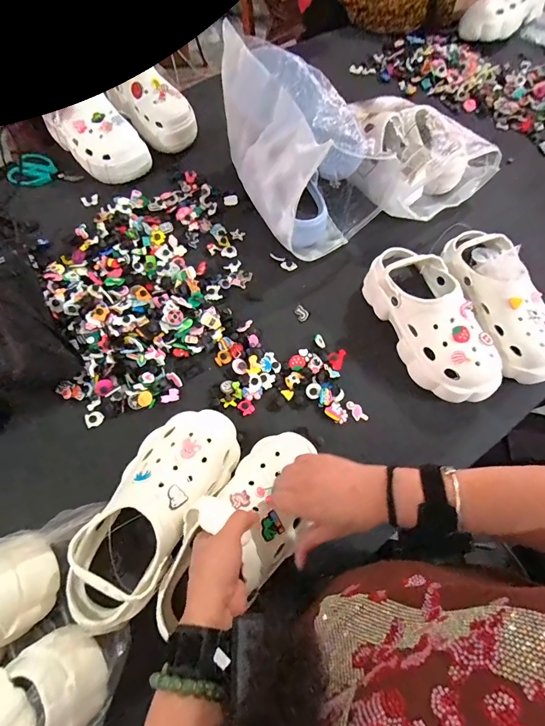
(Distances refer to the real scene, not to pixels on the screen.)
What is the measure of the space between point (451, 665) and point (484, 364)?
1.403ft

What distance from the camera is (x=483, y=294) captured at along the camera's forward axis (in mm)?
584

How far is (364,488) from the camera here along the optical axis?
1.294ft

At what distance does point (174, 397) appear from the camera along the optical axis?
573 mm

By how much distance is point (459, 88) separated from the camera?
2.850 ft

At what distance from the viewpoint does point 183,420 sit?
1.691 feet

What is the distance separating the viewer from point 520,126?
849 mm

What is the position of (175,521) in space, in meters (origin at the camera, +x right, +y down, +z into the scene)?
(-0.111, 0.181, 0.429)

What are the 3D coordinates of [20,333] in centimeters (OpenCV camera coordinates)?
(-38.0, -4.5, 56.6)

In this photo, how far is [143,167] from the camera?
0.731 meters

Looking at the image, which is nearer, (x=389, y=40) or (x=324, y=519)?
(x=324, y=519)

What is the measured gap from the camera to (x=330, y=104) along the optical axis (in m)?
0.592

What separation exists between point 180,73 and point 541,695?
8.414 feet

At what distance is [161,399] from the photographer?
1.886ft

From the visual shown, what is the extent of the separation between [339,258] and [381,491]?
45.4cm

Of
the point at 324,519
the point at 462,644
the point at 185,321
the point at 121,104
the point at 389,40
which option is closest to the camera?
the point at 462,644

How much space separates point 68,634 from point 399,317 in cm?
57.9

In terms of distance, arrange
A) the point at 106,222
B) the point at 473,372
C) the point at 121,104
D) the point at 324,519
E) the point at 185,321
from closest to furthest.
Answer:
1. the point at 324,519
2. the point at 473,372
3. the point at 185,321
4. the point at 106,222
5. the point at 121,104

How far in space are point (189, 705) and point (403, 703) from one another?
0.646 feet

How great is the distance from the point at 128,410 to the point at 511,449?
874 millimetres

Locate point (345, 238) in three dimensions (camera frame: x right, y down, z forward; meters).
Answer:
(0.135, -0.233, 0.701)

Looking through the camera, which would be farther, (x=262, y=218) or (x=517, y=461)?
(x=517, y=461)

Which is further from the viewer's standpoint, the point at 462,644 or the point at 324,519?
the point at 324,519
